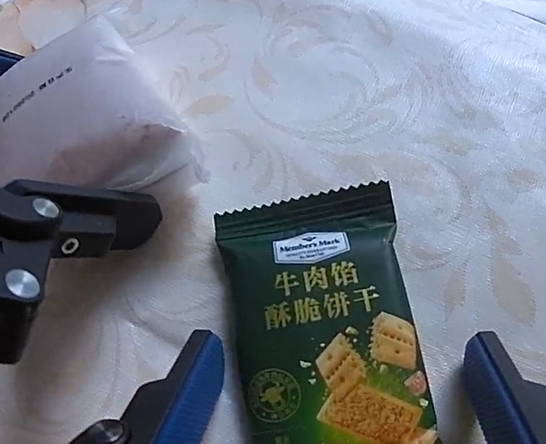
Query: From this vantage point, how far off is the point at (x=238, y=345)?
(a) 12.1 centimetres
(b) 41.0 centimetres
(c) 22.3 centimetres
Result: a
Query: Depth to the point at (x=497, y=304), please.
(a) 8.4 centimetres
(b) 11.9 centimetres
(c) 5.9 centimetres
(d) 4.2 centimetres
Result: b
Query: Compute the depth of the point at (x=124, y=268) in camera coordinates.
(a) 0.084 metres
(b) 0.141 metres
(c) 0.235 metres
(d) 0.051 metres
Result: b
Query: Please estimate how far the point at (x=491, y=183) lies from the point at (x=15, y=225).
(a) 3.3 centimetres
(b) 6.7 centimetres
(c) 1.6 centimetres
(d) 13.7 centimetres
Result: d
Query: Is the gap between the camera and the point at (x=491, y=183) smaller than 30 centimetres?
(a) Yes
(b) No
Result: a
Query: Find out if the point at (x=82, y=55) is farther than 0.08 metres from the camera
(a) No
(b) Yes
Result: b
